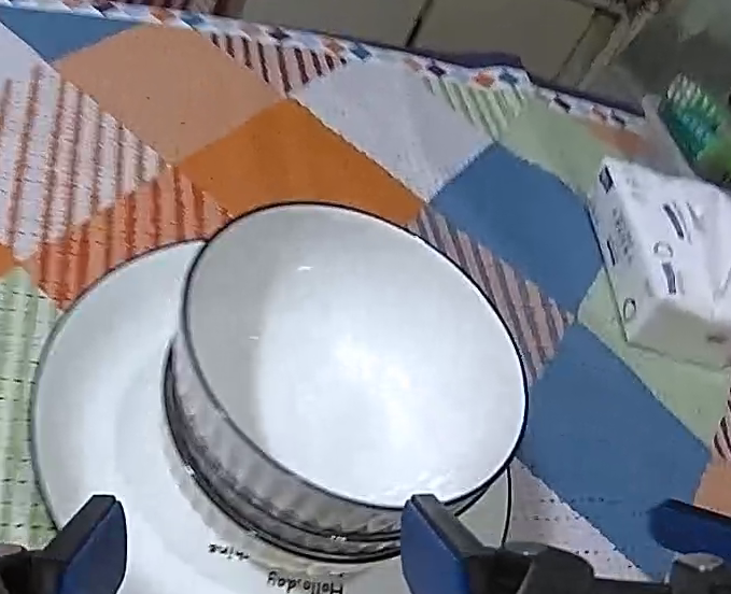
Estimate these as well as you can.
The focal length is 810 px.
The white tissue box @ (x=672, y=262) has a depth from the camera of 51 cm.
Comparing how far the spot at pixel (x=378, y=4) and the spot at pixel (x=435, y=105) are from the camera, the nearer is the spot at pixel (x=435, y=105).
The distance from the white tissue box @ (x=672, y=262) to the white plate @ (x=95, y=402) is 38 cm.
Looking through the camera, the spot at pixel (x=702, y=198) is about 55 cm away.
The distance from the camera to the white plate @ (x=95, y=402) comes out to 31 cm.
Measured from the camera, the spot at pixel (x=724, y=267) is 51 cm away.
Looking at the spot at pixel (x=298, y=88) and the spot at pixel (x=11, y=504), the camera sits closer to the spot at pixel (x=11, y=504).
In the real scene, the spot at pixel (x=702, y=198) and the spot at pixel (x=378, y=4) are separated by 101 cm, point to point.
